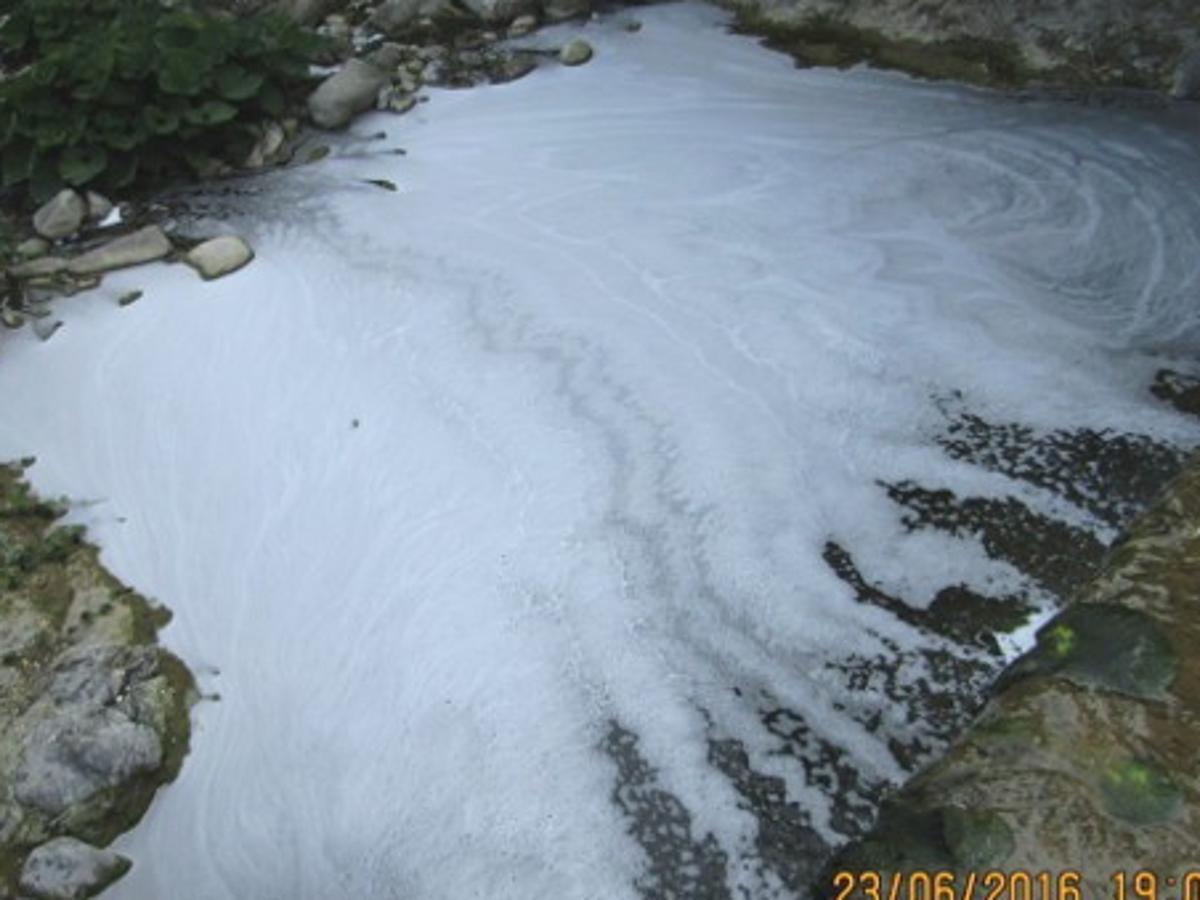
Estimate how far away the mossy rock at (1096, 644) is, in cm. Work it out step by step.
Edges: (1008, 667), (1173, 679)
Actual size ~ 24.8 cm
Size in the image = sqrt((1173 - 1008)**2 + (679 - 667)**2) = 165 px
Focal length ~ 1160 px
Distance = focal length * actual size / size in the image = 1160 * 24.8 / 165 = 174.4 cm
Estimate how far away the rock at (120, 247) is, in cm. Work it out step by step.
Edges: (67, 266), (169, 238)
Actual size ~ 31.4 cm
Size in the image = sqrt((169 - 67)**2 + (266 - 238)**2) = 106 px
Distance = focal length * actual size / size in the image = 1160 * 31.4 / 106 = 343.6 cm
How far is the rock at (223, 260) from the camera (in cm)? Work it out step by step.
Edges: (191, 269), (247, 242)
Actual size ~ 18.3 cm
Size in the image = sqrt((247 - 191)**2 + (269 - 242)**2) = 62 px
Distance = focal length * actual size / size in the image = 1160 * 18.3 / 62 = 342.4 cm
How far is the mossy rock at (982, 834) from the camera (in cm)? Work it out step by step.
Edges: (943, 837), (1014, 837)
Actual size ~ 9.4 cm
Size in the image = 1014 - 943 = 71 px
Distance = focal length * actual size / size in the image = 1160 * 9.4 / 71 = 153.6 cm
